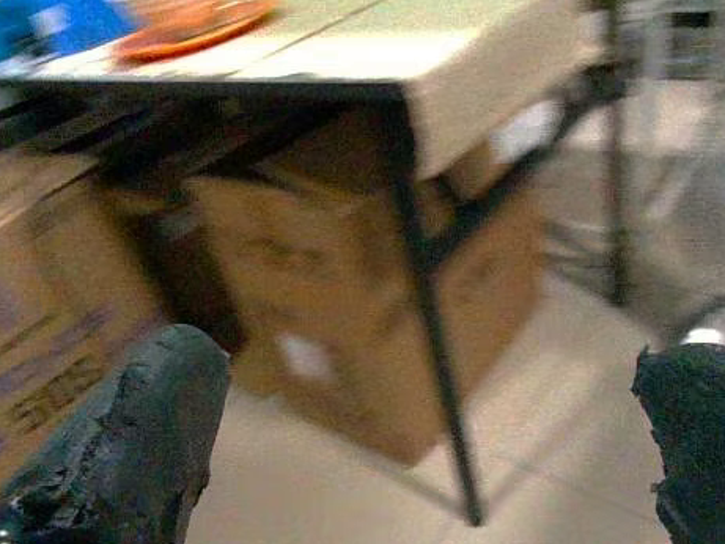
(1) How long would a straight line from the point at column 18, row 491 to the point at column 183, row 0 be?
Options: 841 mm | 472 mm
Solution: 841 mm
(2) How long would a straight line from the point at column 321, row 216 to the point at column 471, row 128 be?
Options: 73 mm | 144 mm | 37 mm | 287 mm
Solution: 287 mm
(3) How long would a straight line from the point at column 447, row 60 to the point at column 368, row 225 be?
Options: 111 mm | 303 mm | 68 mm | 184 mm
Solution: 303 mm
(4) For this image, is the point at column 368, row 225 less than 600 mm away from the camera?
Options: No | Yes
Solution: No
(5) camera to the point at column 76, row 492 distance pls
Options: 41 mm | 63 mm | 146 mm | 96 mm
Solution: 63 mm
